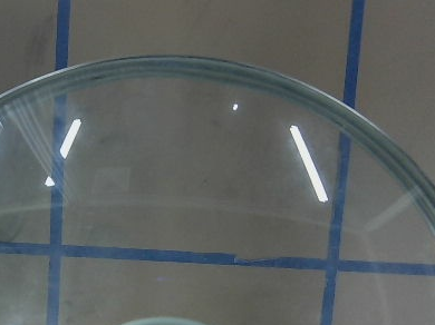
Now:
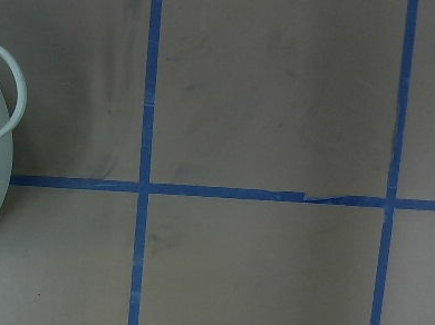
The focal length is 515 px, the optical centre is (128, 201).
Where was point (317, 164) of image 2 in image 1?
[248, 222]
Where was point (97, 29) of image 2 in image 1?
out of view
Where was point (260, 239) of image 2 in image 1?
[186, 305]
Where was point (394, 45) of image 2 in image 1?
[333, 88]
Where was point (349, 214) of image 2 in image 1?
[286, 277]
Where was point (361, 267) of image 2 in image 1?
out of view
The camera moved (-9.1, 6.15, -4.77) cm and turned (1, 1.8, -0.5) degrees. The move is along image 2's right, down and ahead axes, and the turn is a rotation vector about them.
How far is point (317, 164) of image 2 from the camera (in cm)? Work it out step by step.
In image 1: (248, 222)
Lens distortion: small
Without the rotation = (248, 222) rotated by (-1, -1.8, 0.5) degrees = (231, 232)
Parallax in x = 231 - 317 = -86 px
Pixels from centre = 231 - 128 = 103 px
Depth = (focal length * move right - pixels from centre * move ahead) / parallax = (515 * (-9.1) - 103 * (-4.77)) / (-86) = (-4686.5 - (-491.31)) / (-86) = -4195.19 / (-86) = 48.8 cm
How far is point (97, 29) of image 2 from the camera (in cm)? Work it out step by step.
In image 1: out of view, so can't triangulate
Depth by eye ~ 46.5 cm
